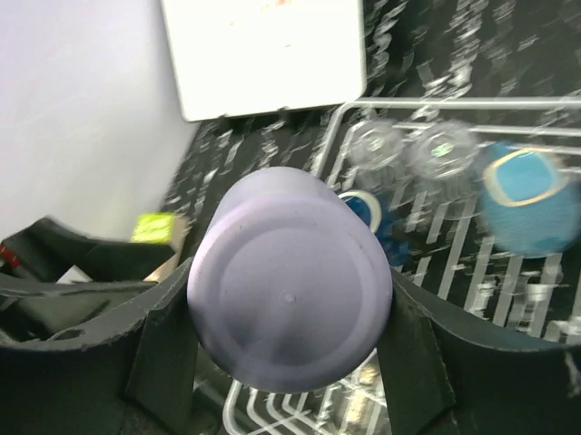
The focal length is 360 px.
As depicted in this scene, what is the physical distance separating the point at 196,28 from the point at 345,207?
0.698 m

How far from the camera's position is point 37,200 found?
61.6 cm

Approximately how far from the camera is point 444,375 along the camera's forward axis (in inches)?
2.83

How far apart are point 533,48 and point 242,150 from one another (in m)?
0.476

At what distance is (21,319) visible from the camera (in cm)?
21.9

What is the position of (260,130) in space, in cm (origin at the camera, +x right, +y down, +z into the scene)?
(-6.3, -17.4, 67.6)

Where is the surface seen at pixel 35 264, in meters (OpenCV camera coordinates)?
(-0.206, 0.034, 0.280)

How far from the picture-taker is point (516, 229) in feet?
1.023

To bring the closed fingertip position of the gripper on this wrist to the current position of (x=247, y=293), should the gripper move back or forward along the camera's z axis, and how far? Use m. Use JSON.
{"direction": "back", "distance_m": 0.048}

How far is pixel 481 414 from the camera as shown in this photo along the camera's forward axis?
0.203 feet

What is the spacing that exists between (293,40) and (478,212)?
388mm

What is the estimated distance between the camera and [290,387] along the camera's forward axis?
0.106 metres

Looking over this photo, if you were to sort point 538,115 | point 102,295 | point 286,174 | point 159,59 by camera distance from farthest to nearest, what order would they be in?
point 159,59 → point 538,115 → point 102,295 → point 286,174

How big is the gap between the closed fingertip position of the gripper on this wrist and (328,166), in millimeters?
431

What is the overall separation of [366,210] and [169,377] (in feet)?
1.045

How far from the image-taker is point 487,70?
0.477 metres

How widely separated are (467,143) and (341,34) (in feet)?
0.919

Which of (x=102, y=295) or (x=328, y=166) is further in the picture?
(x=328, y=166)

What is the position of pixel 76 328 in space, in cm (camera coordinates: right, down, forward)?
(-4.9, 2.4, 7.9)

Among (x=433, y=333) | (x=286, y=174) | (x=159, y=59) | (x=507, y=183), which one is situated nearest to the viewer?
(x=433, y=333)

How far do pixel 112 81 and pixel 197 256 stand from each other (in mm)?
703

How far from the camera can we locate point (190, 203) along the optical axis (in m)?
0.713

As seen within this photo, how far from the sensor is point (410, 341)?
92 mm

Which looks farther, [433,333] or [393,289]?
[393,289]

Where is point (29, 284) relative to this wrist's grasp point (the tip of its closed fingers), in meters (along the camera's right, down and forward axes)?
(-0.168, 0.021, 0.077)

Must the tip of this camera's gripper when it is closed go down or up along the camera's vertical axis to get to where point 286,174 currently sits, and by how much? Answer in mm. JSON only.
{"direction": "up", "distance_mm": 37}
